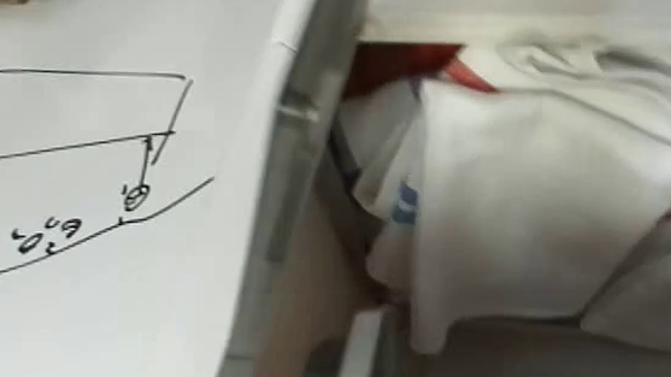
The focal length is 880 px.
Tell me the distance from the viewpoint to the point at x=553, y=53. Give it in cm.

42.5 cm.

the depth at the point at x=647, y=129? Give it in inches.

Roughly 17.0 in from the viewpoint.

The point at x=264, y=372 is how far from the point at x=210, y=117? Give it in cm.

The distance is about 52.2 cm.

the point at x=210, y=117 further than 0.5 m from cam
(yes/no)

yes

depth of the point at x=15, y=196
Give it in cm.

Roughly 89.9 cm from the viewpoint.

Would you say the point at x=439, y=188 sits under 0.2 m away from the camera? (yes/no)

no

